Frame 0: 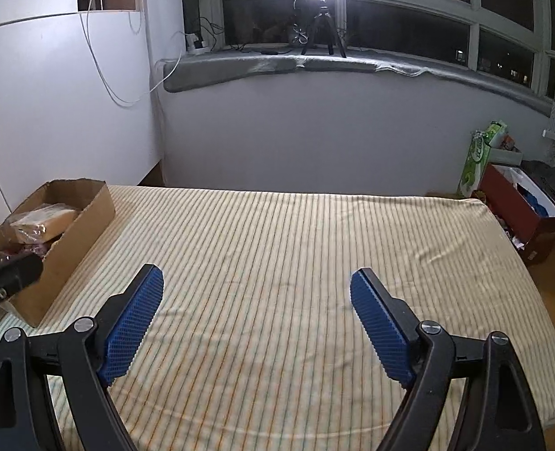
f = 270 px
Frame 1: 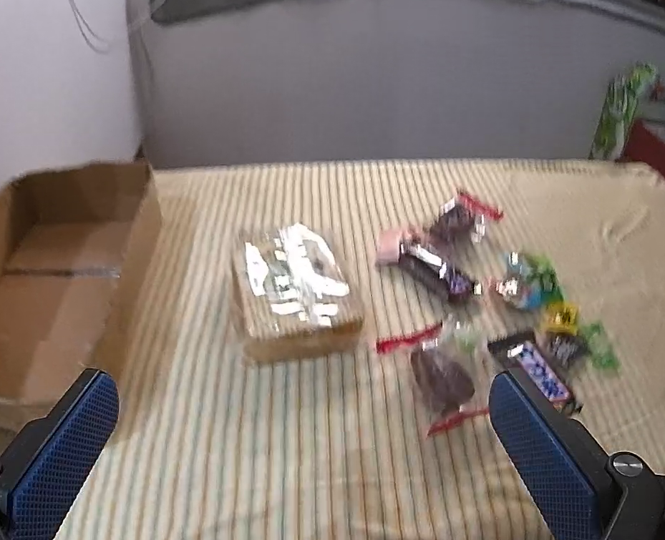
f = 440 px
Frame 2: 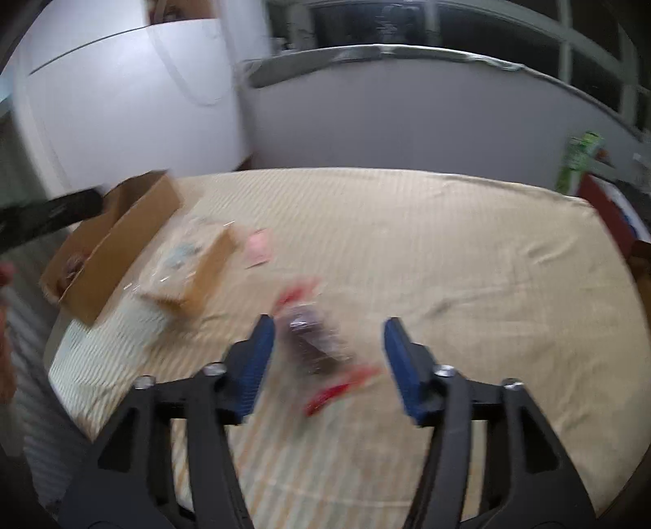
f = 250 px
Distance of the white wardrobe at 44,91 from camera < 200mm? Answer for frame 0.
No

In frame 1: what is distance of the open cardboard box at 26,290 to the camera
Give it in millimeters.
320mm

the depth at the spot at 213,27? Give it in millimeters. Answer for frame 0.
1151mm

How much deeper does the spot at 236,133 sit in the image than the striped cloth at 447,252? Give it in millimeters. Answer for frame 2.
481mm

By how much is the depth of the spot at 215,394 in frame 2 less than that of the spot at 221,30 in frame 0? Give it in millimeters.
1124mm

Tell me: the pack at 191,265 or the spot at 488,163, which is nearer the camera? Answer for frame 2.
The pack at 191,265

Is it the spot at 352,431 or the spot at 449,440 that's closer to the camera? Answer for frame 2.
The spot at 449,440

